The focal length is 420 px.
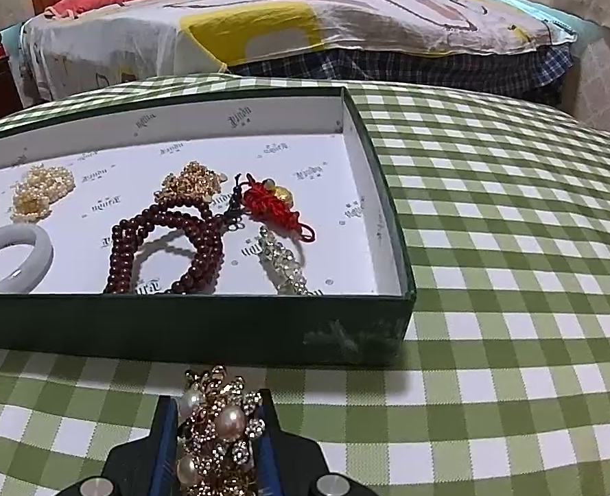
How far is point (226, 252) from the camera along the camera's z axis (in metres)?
0.20

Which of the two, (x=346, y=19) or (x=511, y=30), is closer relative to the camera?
(x=346, y=19)

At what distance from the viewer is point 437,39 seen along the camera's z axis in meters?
0.78

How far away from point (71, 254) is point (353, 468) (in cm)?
17.5

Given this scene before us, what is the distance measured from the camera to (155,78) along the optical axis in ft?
1.64

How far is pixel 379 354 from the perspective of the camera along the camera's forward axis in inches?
5.59

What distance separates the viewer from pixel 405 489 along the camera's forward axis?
0.11 metres

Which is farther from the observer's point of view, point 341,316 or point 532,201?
point 532,201

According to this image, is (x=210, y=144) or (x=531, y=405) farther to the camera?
(x=210, y=144)

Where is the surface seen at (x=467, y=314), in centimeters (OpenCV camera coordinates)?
(7.1, 2.6, 16.9)

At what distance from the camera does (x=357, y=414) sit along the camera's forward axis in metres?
0.13

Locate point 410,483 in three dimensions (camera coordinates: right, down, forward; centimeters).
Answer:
(3.6, 7.0, 11.3)

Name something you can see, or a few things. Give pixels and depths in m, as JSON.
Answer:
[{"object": "tray", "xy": [88, 328], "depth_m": 0.135}]

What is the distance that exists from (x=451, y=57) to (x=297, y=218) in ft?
2.65

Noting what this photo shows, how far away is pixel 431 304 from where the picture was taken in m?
0.17

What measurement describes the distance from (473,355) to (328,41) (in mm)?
585

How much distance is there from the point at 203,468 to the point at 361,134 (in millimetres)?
192

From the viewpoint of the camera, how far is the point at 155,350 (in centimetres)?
14.4
